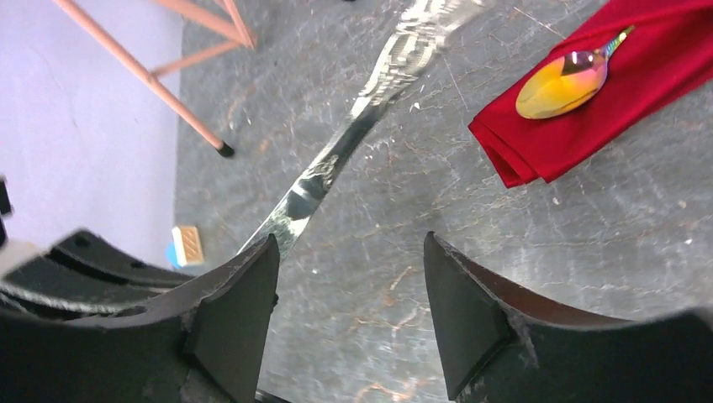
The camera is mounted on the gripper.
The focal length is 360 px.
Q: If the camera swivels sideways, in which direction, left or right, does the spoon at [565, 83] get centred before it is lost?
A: Right
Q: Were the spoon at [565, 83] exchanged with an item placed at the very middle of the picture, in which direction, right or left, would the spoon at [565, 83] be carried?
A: Left
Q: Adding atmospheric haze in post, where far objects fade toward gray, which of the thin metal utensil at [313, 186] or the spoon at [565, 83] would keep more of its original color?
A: The thin metal utensil
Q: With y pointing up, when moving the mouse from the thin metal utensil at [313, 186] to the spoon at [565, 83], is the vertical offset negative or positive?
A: Positive
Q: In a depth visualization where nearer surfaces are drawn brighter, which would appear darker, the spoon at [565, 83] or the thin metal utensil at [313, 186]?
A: The spoon
